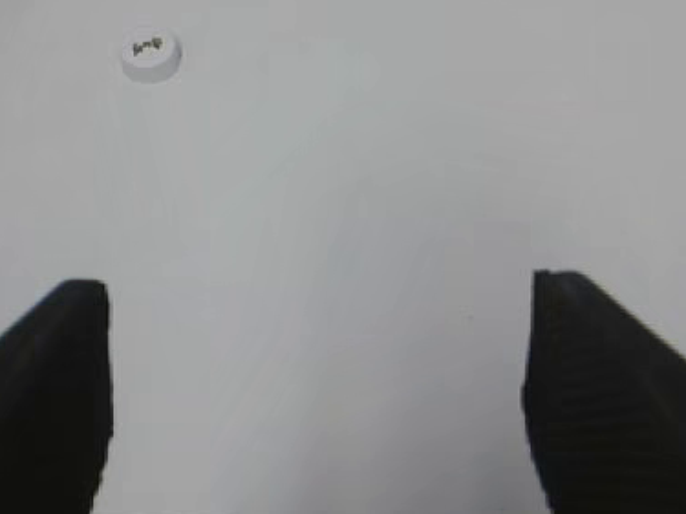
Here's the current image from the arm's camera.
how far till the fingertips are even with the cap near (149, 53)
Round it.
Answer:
Approx. 33 centimetres.
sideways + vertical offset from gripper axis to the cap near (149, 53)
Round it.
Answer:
8 centimetres to the left, 6 centimetres down.
